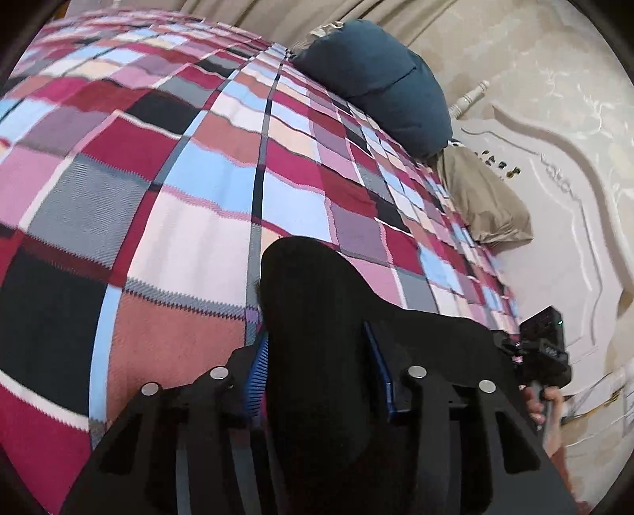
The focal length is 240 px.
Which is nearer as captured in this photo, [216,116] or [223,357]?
[223,357]

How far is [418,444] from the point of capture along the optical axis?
4.5 cm

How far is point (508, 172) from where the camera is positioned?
70.8cm

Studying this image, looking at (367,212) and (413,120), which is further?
(413,120)

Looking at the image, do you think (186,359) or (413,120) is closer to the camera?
(186,359)

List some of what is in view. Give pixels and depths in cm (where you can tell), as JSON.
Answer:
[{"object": "white headboard", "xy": [563, 238]}, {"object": "black pants", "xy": [313, 285], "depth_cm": 12.1}, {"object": "dark blue pillow", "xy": [380, 79], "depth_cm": 47.4}, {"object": "tan pillow", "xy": [484, 202], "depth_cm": 57.0}, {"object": "plaid bedspread", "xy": [159, 178], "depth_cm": 11.1}]

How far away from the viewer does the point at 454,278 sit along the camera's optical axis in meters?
0.321

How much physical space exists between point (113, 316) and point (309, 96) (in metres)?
0.461

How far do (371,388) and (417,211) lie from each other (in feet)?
1.138

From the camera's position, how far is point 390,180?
36.7cm

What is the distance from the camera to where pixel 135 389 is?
61mm

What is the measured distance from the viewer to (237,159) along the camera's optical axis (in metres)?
0.164

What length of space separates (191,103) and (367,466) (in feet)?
0.924

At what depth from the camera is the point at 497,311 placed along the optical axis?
0.412 m

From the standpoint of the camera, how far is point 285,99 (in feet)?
0.988

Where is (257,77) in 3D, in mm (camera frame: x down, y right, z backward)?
(-299, -95, -293)

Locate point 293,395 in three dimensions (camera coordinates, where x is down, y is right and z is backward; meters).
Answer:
(0.052, -0.010, -0.088)

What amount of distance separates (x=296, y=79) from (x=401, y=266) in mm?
466
